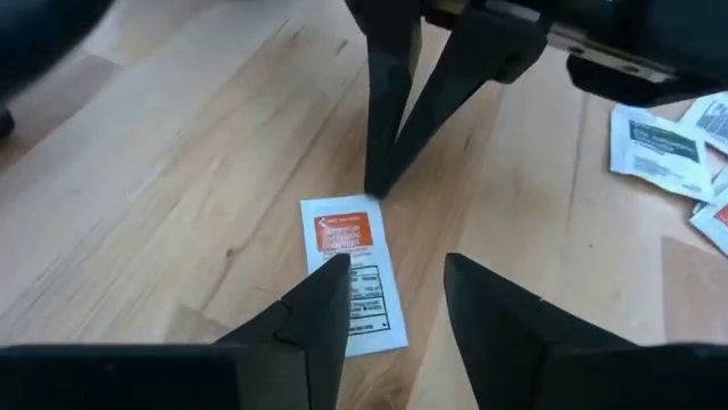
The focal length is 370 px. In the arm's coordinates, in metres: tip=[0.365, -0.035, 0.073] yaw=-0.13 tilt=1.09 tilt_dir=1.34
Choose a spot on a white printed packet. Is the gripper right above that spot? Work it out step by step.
White printed packet: at (342, 220)
Where the gripper would land: (376, 321)
Error right in the image ≈ -0.015 m
Error up in the image ≈ 0.040 m
Image right, in the arm's axes = (cos(yaw), sin(yaw)) = (cos(-0.13), sin(-0.13)) = (0.992, -0.130)
Image up, in the arm's axes = (-sin(yaw), cos(yaw)) = (0.130, 0.992)
Move = error right · image right + error up · image up = -0.015 · (0.992, -0.130) + 0.040 · (0.130, 0.992) = (-0.010, 0.042) m
Target = tip + move = (0.365, -0.035) + (-0.010, 0.042) = (0.355, 0.007) m
Length of the move = √((-0.010)² + 0.042²) = 0.043 m
Lined up (within 0.02 m)? 0.043 ≥ 0.02, so no
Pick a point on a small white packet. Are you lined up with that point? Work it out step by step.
Small white packet: at (658, 147)
Where the gripper would land: (376, 321)
Error right in the image ≈ 0.152 m
Error up in the image ≈ 0.100 m
Image right, in the arm's axes = (cos(yaw), sin(yaw)) = (cos(-0.13), sin(-0.13)) = (0.992, -0.130)
Image up, in the arm's axes = (-sin(yaw), cos(yaw)) = (0.130, 0.992)
Move = error right · image right + error up · image up = 0.152 · (0.992, -0.130) + 0.100 · (0.130, 0.992) = (0.164, 0.079) m
Target = tip + move = (0.365, -0.035) + (0.164, 0.079) = (0.529, 0.044) m
Length of the move = √(0.164² + 0.079²) = 0.182 m
Lined up (within 0.02 m)? 0.182 ≥ 0.02, so no
